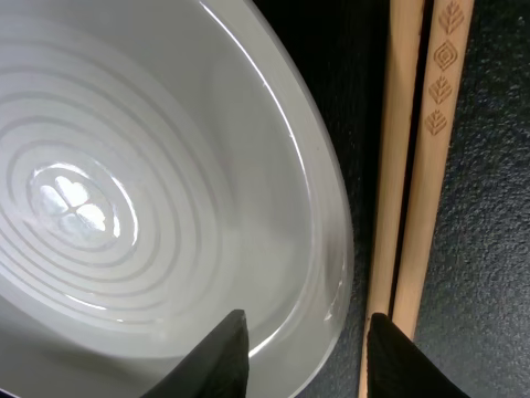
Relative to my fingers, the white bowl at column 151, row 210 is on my left.
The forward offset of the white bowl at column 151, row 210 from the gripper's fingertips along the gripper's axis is 2.5 cm.
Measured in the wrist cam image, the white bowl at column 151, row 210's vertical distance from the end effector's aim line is 2.2 cm up.
